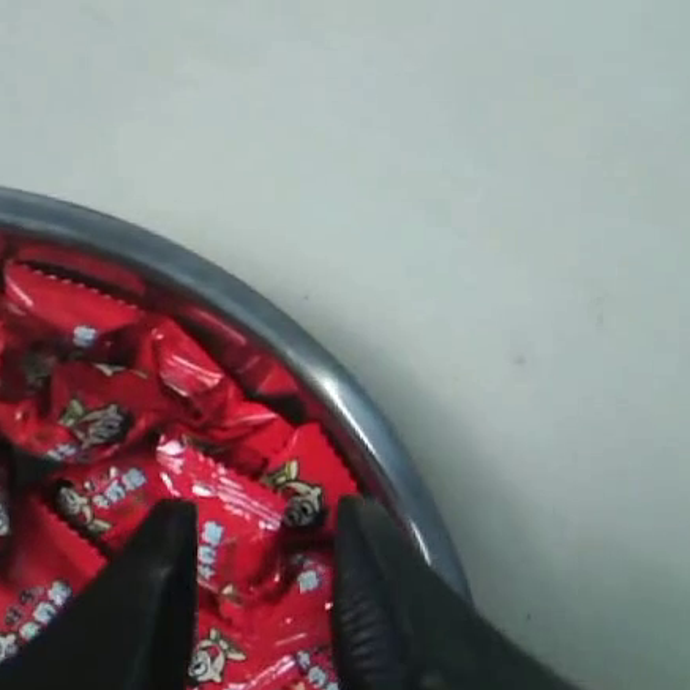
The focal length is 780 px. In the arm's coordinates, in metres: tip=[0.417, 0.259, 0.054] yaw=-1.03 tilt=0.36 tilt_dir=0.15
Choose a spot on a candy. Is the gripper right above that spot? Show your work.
Candy: pixel (245, 529)
Going straight down, the gripper lands at: (239, 499)
Offset right in the picture: about 0.001 m
Offset up in the picture: about -0.005 m
Picture right, in the arm's axes = (cos(yaw), sin(yaw)) = (cos(-1.03), sin(-1.03)) = (0.515, -0.857)
Picture up, in the arm's axes = (-sin(yaw), cos(yaw)) = (0.857, 0.515)
Move = offset right * picture right + offset up * picture up = 0.001 * (0.515, -0.857) + (-0.005) * (0.857, 0.515) = (-0.004, -0.003) m
New position = tip + move = (0.417, 0.259) + (-0.004, -0.003) = (0.413, 0.256) m
Length of the move = sqrt((-0.004)^2 + (-0.003)^2) = 0.005 m
Lined up (within 0.02 m)? 0.005 < 0.02, so yes
